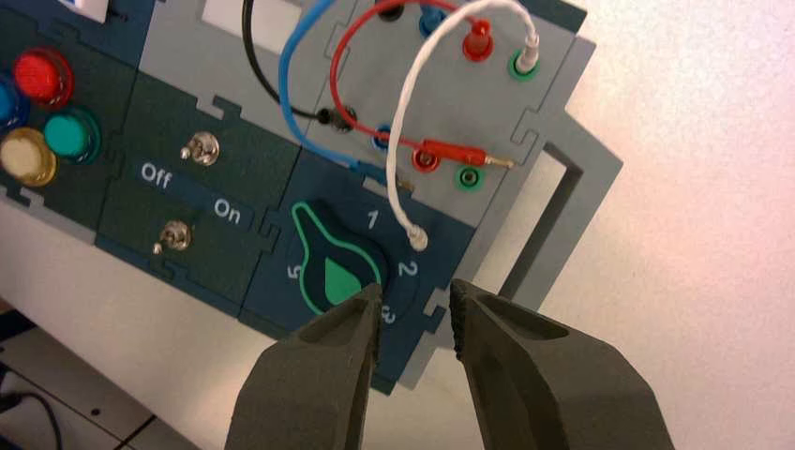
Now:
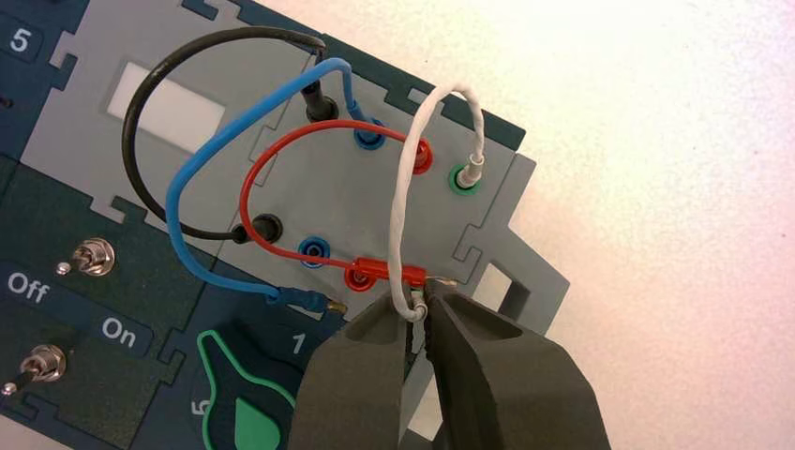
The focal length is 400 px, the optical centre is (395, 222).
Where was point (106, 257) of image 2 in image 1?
[213, 148]
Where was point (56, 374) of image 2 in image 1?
[184, 244]
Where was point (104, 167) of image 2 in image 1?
[204, 70]
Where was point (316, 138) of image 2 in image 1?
[383, 31]
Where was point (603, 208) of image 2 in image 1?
[669, 102]
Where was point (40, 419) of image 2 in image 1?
[177, 278]
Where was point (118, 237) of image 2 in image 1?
[220, 131]
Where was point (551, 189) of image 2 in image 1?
[614, 84]
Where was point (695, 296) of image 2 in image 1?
[764, 191]
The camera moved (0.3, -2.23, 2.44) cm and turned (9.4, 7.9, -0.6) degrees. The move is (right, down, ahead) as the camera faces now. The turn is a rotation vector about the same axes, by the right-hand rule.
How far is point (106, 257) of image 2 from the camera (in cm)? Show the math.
In image 1: (213, 148)
Lens distortion: small
With the camera's turn undone = (213, 148) rotated by (-9.4, -7.9, 0.6) degrees = (146, 209)
Shift in y = 209 - 257 = -48 px
Pixels from centre = 209 - 222 = -13 px
Depth = (focal length × move down - pixels from centre × move ahead) / shift = (400 × (-2.23) - (-13) × 2.44) / (-48) = (-892 - (-31.72)) / (-48) = -860.28 / (-48) = 17.9 cm
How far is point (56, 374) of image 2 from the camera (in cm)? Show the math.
In image 1: (184, 244)
Lens distortion: small
With the camera's turn undone = (184, 244) rotated by (-9.4, -7.9, 0.6) degrees = (100, 313)
Shift in y = 313 - 374 = -61 px
Pixels from centre = 313 - 222 = 91 px
Depth = (focal length × move down - pixels from centre × move ahead) / shift = (400 × (-2.23) - 91 × 2.44) / (-61) = (-892 - 222.04) / (-61) = -1114.04 / (-61) = 18.3 cm
